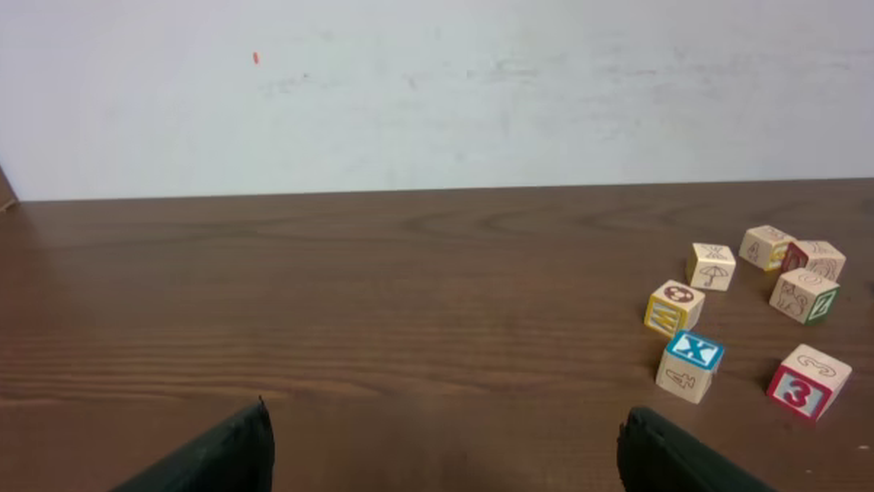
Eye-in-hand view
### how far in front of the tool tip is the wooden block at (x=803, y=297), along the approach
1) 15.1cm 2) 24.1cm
2

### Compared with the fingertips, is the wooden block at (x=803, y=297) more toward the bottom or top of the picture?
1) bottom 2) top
2

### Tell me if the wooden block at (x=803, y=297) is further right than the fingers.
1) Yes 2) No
1

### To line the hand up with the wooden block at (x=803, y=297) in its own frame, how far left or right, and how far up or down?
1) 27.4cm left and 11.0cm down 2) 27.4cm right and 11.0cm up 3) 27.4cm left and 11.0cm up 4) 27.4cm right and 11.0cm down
4

